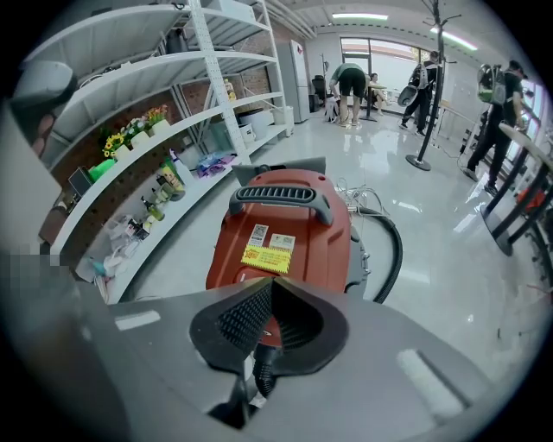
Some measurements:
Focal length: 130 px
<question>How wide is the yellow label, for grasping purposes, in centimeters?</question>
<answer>2.5 centimetres</answer>
